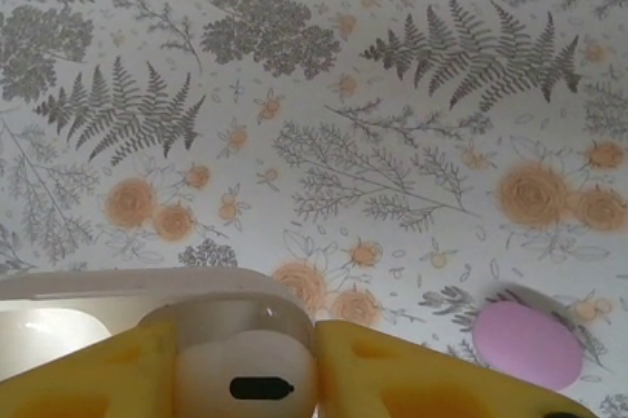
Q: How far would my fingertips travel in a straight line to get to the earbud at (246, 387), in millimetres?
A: 8 mm
